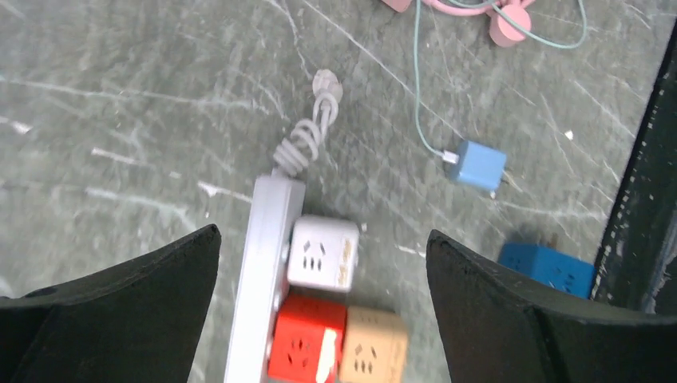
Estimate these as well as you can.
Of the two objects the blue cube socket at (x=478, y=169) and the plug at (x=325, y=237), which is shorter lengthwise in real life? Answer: The blue cube socket
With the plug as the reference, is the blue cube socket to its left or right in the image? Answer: Right
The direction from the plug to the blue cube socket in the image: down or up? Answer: Up
